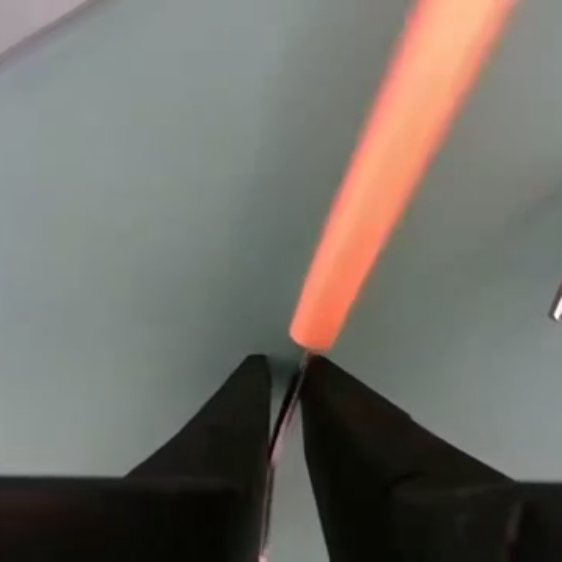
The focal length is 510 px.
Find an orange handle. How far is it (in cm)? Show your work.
Pixel: (453, 32)
Opposite edges: (358, 147), (419, 179)
Size in pixels = √((419 - 358)² + (179 - 147)²) = 69 px
Actual size ≈ 1.2 cm
Distance from the camera = focal length · actual size / size in pixels = 510 · 1.2 / 69 = 8.9 cm
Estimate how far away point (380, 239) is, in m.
0.091
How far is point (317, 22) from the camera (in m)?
0.088
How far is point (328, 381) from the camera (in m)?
0.090
